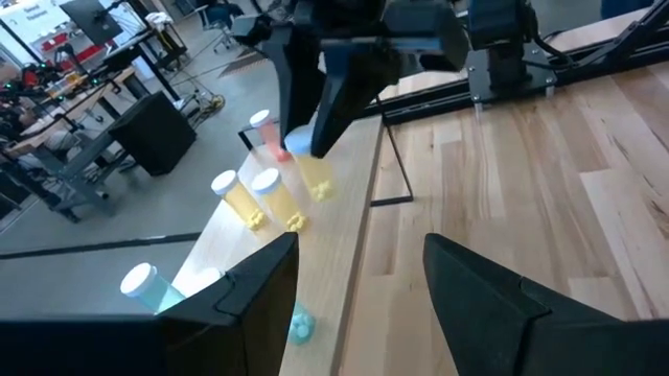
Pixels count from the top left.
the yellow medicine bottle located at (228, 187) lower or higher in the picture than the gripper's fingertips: Higher.
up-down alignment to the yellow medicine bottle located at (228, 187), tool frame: Down 4.8 cm.
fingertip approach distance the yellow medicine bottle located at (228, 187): 19.7 cm.
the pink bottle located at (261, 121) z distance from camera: 39.2 cm.
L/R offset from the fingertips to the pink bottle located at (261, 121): Left 9.8 cm.
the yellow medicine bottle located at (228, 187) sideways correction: Left 11.1 cm.
